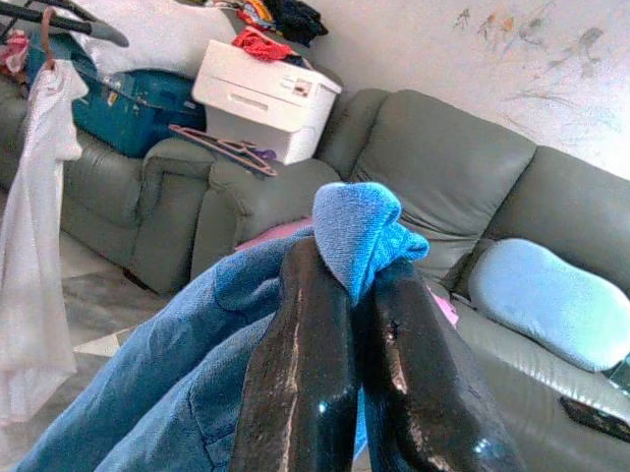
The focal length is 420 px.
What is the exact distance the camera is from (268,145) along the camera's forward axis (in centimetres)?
120.6

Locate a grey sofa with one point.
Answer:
(449,168)

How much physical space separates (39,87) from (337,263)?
813 millimetres

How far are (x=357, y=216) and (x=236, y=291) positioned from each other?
0.174 feet

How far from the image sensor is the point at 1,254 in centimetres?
70.1

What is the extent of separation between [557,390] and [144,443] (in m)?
1.14

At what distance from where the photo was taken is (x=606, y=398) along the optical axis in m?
1.05

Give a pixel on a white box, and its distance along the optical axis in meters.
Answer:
(265, 96), 1.153 meters

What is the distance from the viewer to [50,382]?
0.85 m

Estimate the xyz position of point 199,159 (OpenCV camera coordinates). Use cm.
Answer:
(-30.5, -20.4, 109.4)

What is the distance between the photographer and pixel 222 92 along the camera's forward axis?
118.7cm

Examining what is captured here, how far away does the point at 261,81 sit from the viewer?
1.15m

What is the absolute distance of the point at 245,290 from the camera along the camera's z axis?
114 millimetres

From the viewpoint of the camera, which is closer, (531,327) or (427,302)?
(427,302)

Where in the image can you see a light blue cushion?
(540, 315)

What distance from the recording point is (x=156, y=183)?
3.705 feet

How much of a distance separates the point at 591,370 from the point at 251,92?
123.5 centimetres

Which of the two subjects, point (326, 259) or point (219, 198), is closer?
point (326, 259)

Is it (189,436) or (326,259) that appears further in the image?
(189,436)

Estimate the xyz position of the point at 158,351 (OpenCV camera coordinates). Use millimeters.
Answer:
(-47, 35, 123)
